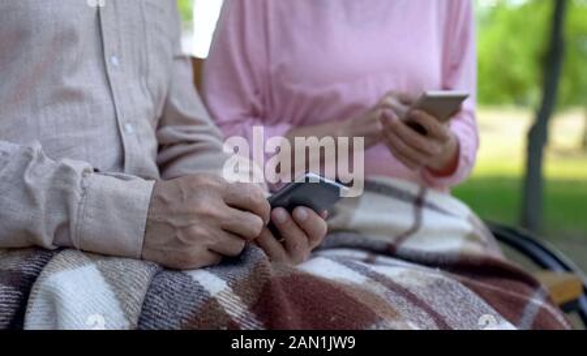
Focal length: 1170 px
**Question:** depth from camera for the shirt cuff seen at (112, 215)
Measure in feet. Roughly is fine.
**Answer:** Approximately 4 ft

